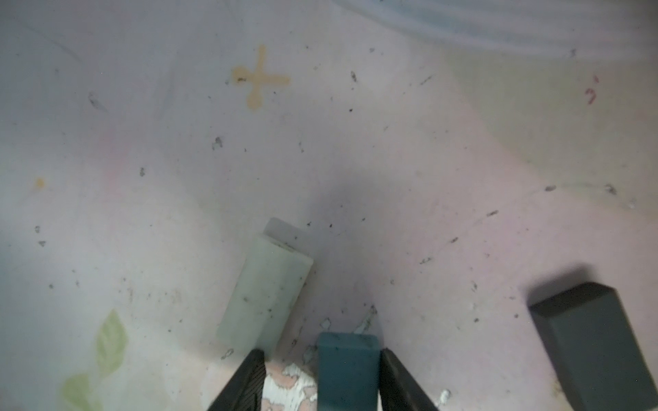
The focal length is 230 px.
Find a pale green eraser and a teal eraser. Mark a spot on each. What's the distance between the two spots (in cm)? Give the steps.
Pale green eraser: at (277, 267), depth ≈ 9.0 cm
Teal eraser: at (348, 373), depth ≈ 8.9 cm
Gap in the image plane ≈ 4.7 cm
Depth gap = 9.0 - 8.9 = 0.1 cm
Total distance = sqrt(gap in the image plane^2 + depth gap^2) = sqrt(4.7^2 + 0.1^2) = 4.7 cm
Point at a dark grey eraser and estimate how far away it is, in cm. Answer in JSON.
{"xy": [581, 321], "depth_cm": 8.3}
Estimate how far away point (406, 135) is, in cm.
9.1
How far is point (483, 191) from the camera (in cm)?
9.0
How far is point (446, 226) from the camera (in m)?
0.092
